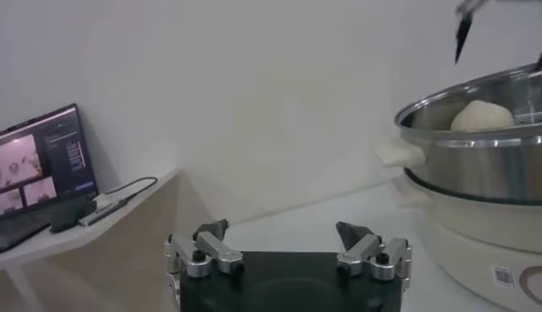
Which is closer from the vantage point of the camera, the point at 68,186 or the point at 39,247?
the point at 39,247

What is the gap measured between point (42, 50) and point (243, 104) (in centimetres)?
52.9

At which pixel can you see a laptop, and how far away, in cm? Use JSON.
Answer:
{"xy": [41, 160], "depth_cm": 73.3}

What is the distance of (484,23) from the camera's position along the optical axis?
1.905 ft

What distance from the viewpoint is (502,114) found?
39.1 centimetres

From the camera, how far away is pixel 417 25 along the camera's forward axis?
0.60 m

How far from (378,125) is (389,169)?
11.6cm

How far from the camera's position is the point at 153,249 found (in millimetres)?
816

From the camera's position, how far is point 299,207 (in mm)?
732

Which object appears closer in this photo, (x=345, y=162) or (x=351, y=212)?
(x=351, y=212)

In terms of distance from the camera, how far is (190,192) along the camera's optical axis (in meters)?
0.76

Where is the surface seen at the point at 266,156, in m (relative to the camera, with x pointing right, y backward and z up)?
(-0.015, -0.710, 0.002)

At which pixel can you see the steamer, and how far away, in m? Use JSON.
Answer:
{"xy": [482, 160], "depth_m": 0.259}

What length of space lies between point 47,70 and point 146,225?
47.7 cm

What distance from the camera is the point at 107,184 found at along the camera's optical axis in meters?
0.77

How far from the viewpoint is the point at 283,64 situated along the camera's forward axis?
64.9 cm

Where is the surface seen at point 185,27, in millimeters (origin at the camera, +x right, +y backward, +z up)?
(-202, -648, 303)

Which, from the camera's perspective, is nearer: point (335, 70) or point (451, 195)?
point (451, 195)

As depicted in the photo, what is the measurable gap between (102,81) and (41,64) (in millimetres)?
170
